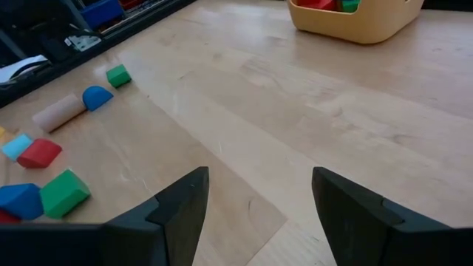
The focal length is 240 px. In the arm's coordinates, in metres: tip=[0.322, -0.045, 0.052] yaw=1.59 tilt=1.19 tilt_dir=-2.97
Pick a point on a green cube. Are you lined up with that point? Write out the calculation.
Green cube: at (64, 192)
Where the gripper would land if it went straight down: (289, 231)
Gap right in the picture ≈ -0.182 m
Gap up in the picture ≈ 0.047 m
Picture right, in the arm's axes = (cos(yaw), sin(yaw)) = (cos(1.59), sin(1.59)) = (-0.019, 1.000)
Picture up, in the arm's axes = (-sin(yaw), cos(yaw)) = (-1.000, -0.019)
Move = gap right · picture right + gap up · picture up = -0.182 · (-0.019, 1.000) + 0.047 · (-1.000, -0.019) = (-0.044, -0.183) m
New position = tip + move = (0.322, -0.045) + (-0.044, -0.183) = (0.278, -0.228) m
Distance to move = √((-0.044)² + (-0.183)²) = 0.188 m
Lined up (within 0.02 m)? 0.188 ≥ 0.02, so no
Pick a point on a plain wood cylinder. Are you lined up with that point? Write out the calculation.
Plain wood cylinder: at (63, 110)
Where the gripper would land if it went straight down: (289, 231)
Gap right in the picture ≈ -0.278 m
Gap up in the picture ≈ 0.193 m
Picture right, in the arm's axes = (cos(yaw), sin(yaw)) = (cos(1.59), sin(1.59)) = (-0.019, 1.000)
Picture up, in the arm's axes = (-sin(yaw), cos(yaw)) = (-1.000, -0.019)
Move = gap right · picture right + gap up · picture up = -0.278 · (-0.019, 1.000) + 0.193 · (-1.000, -0.019) = (-0.188, -0.282) m
New position = tip + move = (0.322, -0.045) + (-0.188, -0.282) = (0.134, -0.327) m
Distance to move = √((-0.188)² + (-0.282)²) = 0.339 m
Lined up (within 0.02 m)? 0.339 ≥ 0.02, so no
